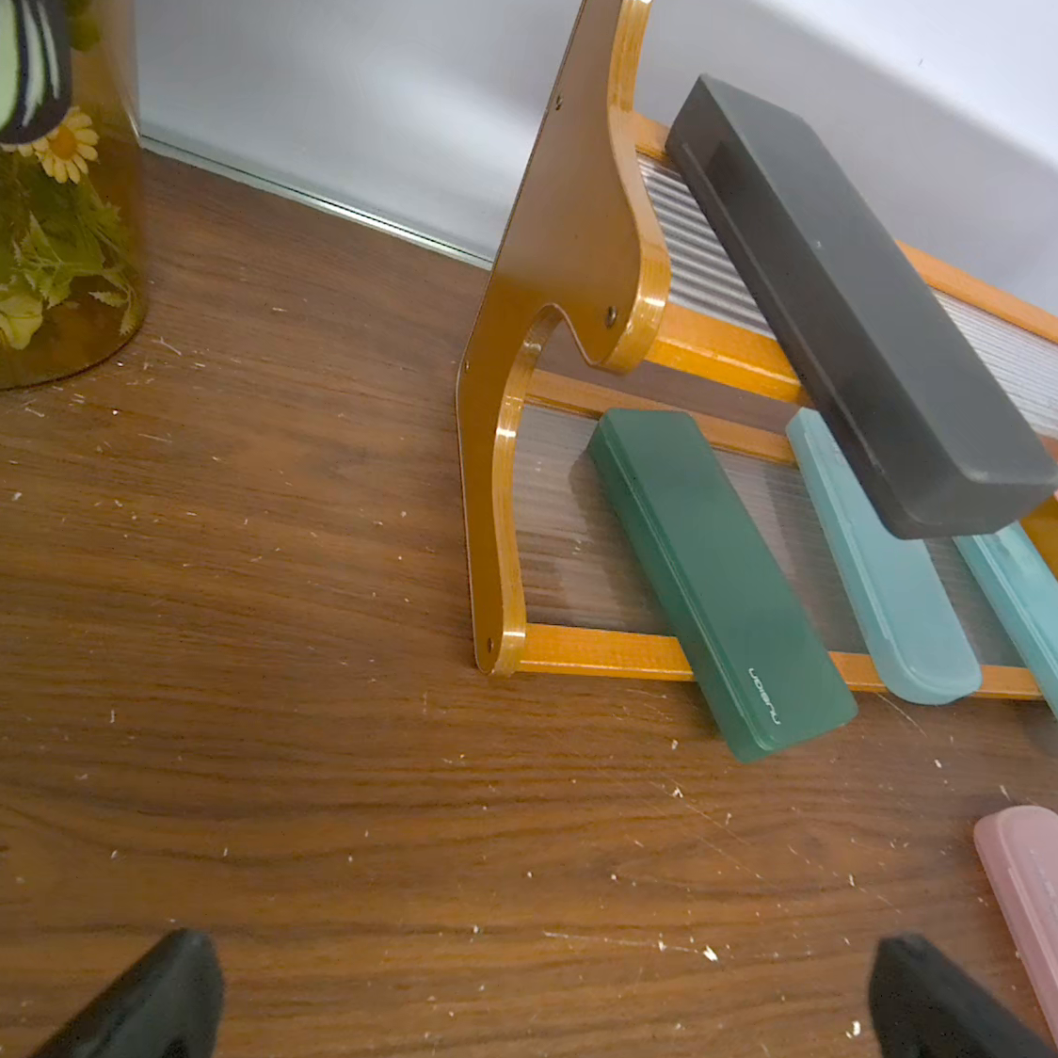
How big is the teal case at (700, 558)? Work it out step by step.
True span ~ 19.2 cm
Opposite edges: (618, 409), (801, 740)
Span in pixels = sqrt((801 - 618)**2 + (740 - 409)**2) = 378 px
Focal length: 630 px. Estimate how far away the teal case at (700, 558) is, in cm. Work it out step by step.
Distance = focal length * true span / span in pixels = 630 * 19.2 / 378 = 32.0 cm
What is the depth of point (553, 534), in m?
0.345
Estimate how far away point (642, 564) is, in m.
0.346
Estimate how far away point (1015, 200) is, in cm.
49.8
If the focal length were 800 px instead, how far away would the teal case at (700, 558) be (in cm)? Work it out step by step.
Distance = focal length * true span / span in pixels = 800 * 19.2 / 378 = 40.6 cm
